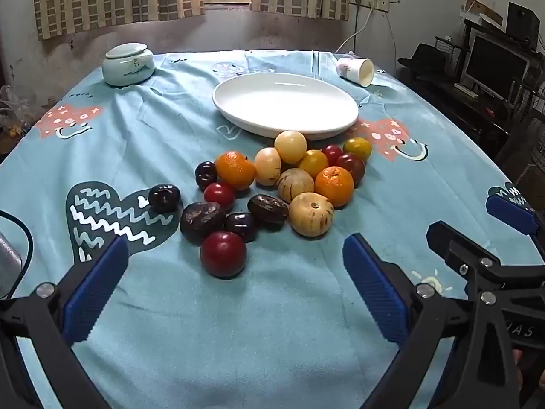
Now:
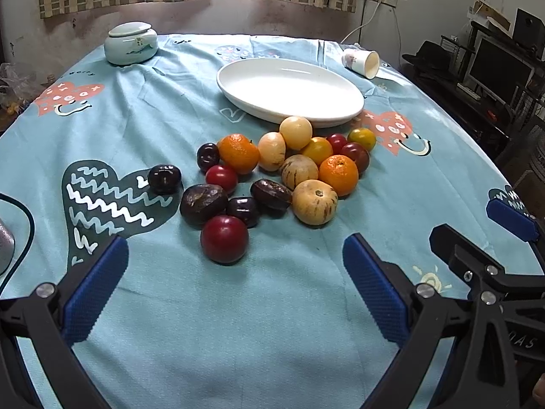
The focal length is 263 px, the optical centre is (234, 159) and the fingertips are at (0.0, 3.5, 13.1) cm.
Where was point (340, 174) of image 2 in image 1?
[336, 185]
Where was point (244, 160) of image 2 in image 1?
[241, 176]
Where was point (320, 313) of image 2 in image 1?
[318, 322]
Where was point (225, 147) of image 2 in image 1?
[221, 165]
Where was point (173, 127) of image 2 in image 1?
[172, 147]
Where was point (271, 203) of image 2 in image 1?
[268, 217]
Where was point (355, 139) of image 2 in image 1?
[350, 149]
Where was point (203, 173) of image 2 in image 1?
[201, 190]
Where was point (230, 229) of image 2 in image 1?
[228, 244]
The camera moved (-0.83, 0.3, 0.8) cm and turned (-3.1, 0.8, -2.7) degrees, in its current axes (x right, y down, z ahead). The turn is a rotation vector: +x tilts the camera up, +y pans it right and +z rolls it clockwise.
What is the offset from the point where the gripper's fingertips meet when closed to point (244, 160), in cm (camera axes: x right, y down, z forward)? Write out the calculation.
In image 1: (241, 176)
Lens distortion: small
Without the rotation = (241, 176) rotated by (3.1, -0.8, 2.7) degrees = (237, 162)
Shift in x = 237 - 244 = -7 px, too small to triangulate
Depth by eye ≈ 27.0 cm
Right of the camera = (x - centre x) * depth / focal length = (244 - 234) * 27.0 / 263 = 1.0 cm
Down from the camera = (y - centre y) * depth / focal length = (160 - 159) * 27.0 / 263 = 0.1 cm
From the fingertips = (right, down, depth) - fingertips = (1.0, 0.1, 27.0) - (0.0, 3.5, 13.1) = (1.0, -3.4, 13.9) cm
Would the fingertips close on that exact spot? no
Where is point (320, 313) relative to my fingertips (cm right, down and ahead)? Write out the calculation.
In image 1: (318, 322)
Lens distortion: large, but it has little effect on this depth
Without the rotation = (318, 322) rotated by (3.1, -0.8, 2.7) degrees = (304, 306)
Shift in x = 304 - 320 = -16 px
Pixels from centre = 304 - 234 = 70 px
Depth = (focal length * move right - pixels from centre * move ahead) / shift = (263 * (-0.83) - 70 * 0.8) / (-16) = (-218.29 - 56) / (-16) = -274.29 / (-16) = 17.1 cm
Right of the camera ≈ 6.6 cm
Down from the camera ≈ 11.9 cm
From the fingertips = (right, down, depth) - fingertips = (6.6, 11.9, 17.1) - (0.0, 3.5, 13.1) = (6.6, 8.4, 4.0) cm
Would the fingertips close on that exact spot? no
